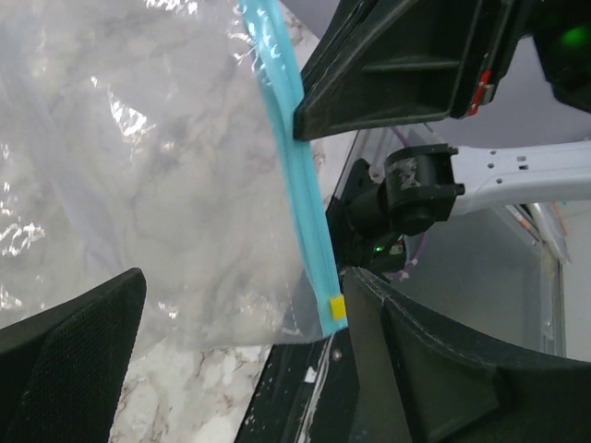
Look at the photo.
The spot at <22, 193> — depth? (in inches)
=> 12.3
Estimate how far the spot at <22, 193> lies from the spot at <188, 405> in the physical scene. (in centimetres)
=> 23.0
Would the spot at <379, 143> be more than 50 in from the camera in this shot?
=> No.
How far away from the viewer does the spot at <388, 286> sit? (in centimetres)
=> 12.2
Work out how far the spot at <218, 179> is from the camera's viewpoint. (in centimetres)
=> 43.8
